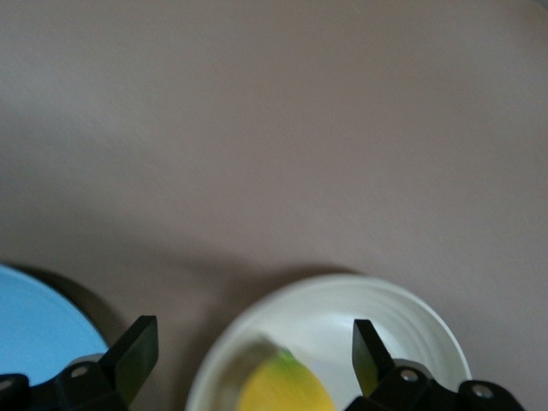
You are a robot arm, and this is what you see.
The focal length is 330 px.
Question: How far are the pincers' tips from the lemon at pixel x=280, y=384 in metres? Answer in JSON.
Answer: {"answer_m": 0.046}

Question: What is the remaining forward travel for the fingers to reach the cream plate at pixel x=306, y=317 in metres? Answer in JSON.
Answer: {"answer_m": 0.059}

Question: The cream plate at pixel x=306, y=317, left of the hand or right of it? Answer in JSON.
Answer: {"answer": "right"}

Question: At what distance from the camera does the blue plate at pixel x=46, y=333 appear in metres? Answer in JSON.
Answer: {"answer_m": 0.200}

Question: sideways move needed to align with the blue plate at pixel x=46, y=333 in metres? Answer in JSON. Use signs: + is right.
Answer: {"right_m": -0.130}

